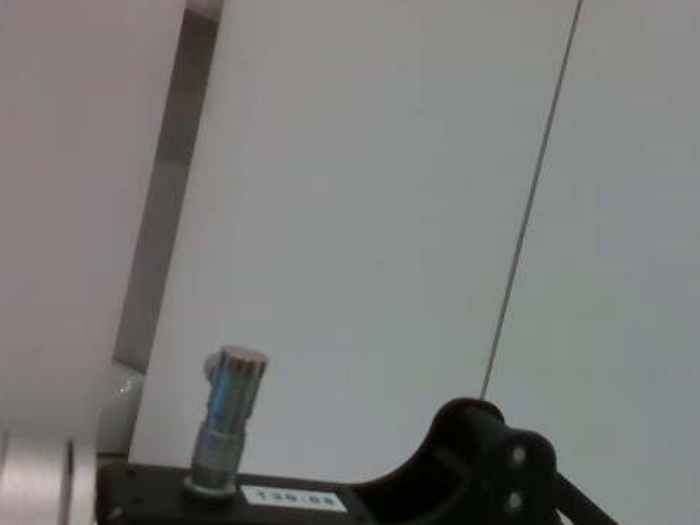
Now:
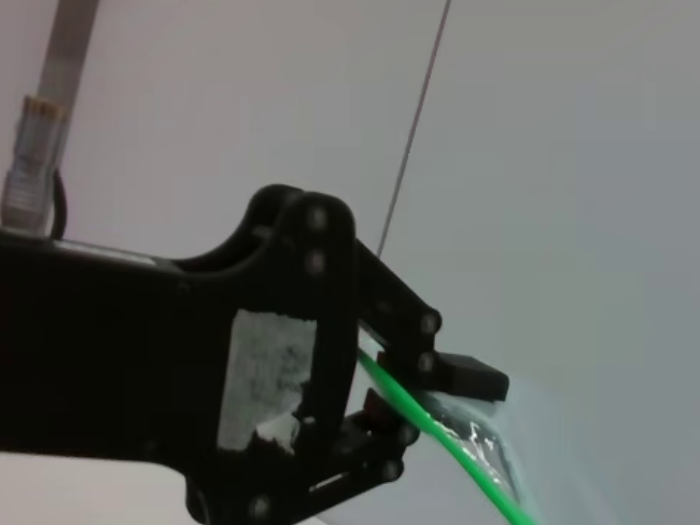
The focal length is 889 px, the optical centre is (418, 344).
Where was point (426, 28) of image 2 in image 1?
[533, 124]
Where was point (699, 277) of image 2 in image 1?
out of view
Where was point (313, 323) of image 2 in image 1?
out of view
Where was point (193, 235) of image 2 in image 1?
[301, 332]
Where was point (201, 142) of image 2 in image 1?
[306, 241]
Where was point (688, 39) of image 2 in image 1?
out of view
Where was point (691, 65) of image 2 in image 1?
out of view
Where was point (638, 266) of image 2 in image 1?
out of view
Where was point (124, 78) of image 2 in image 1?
[230, 180]
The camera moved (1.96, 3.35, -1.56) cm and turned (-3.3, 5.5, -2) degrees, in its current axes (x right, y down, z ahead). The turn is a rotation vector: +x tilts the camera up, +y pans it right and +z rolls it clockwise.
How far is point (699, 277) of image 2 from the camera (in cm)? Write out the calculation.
Same point in image 1: out of view, so can't triangulate
Estimated depth ≈ 46.4 cm
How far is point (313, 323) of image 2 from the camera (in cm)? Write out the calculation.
Same point in image 1: out of view, so can't triangulate
Estimated depth ≈ 17.4 cm
